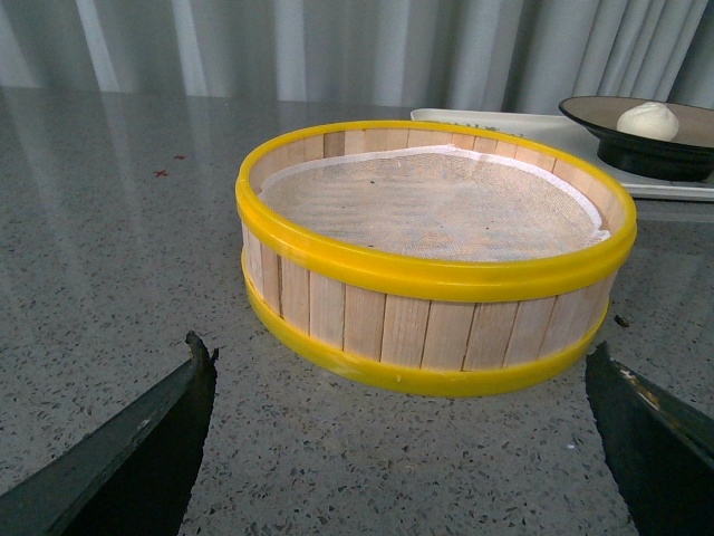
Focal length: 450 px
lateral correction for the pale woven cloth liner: right
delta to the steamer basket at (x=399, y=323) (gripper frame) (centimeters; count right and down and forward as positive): (0.9, 3.8, 7.0)
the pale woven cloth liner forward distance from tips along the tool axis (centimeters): 22.1
